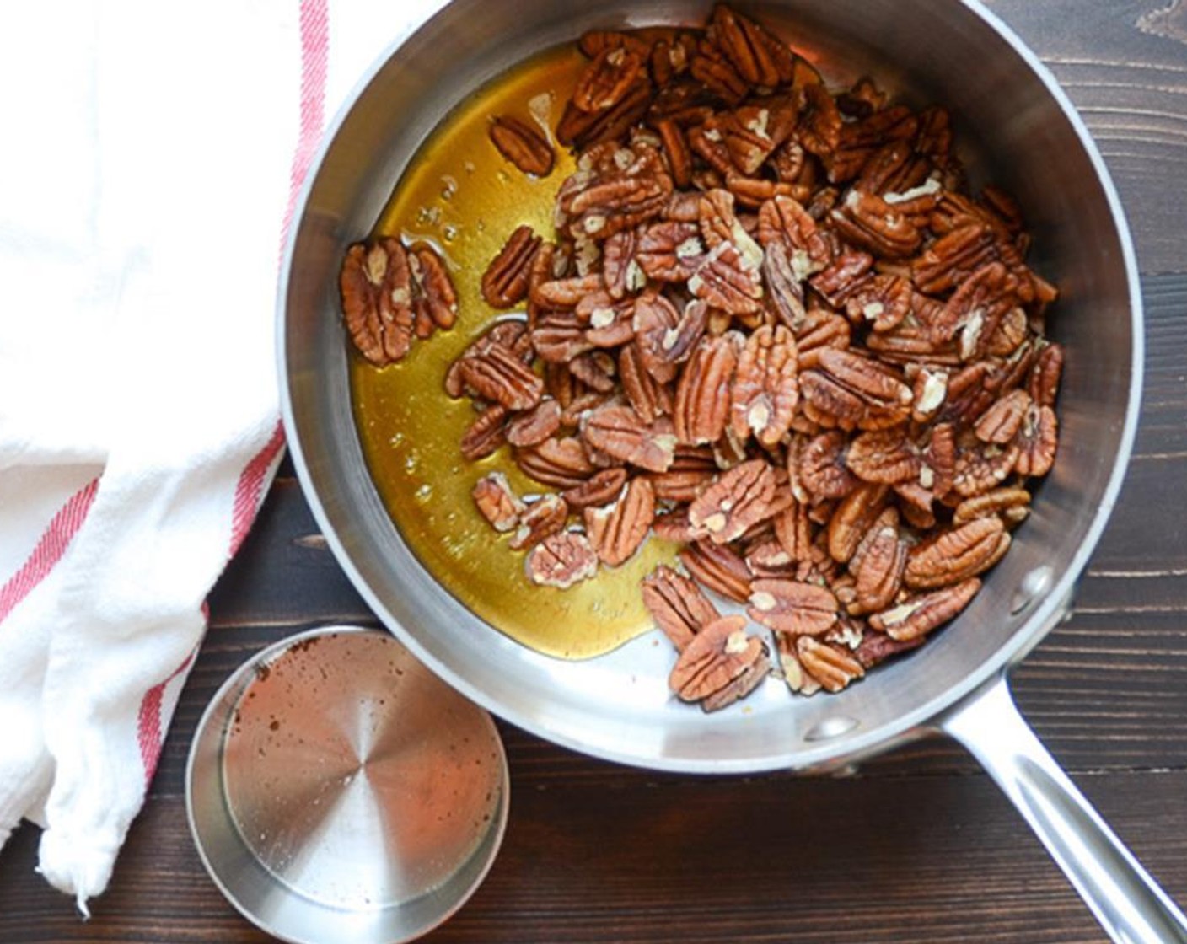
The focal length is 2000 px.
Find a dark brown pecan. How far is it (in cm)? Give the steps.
Pixel: (378, 299)
Endpoints: (373, 244), (383, 365)
Size in pixels = sqrt((383 - 373)**2 + (365 - 244)**2) = 121 px
Actual size ~ 3.1 cm
Distance = focal length * actual size / size in pixels = 2000 * 3.1 / 121 = 51.2 cm
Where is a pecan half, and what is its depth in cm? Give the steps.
Pixel: (765, 386)
Endpoints: (759, 441), (776, 327)
Size in pixels = sqrt((776 - 759)**2 + (441 - 327)**2) = 115 px
Actual size ~ 2.9 cm
Distance = focal length * actual size / size in pixels = 2000 * 2.9 / 115 = 50.4 cm
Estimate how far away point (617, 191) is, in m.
0.51
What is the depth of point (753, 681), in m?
0.51
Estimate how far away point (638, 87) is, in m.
0.52
